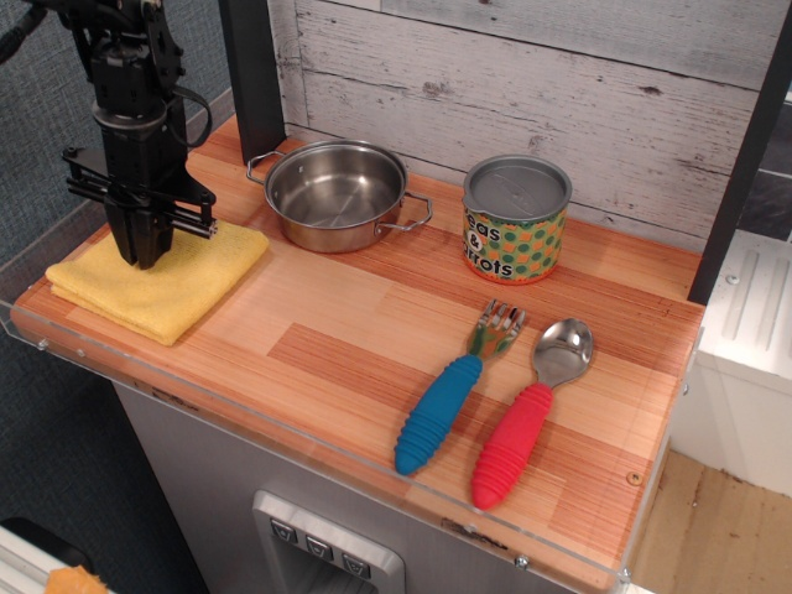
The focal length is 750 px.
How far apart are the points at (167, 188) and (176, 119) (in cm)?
4.3
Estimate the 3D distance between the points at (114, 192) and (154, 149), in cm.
4.7
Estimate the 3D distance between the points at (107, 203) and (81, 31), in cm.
10.9
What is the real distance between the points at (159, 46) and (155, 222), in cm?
11.1
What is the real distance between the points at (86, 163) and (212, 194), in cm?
8.2
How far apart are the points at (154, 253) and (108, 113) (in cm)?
9.7
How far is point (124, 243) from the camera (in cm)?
48.7
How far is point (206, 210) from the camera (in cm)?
46.2
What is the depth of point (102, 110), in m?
0.422
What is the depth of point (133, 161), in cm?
44.2
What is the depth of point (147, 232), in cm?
47.2
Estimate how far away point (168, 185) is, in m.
0.460
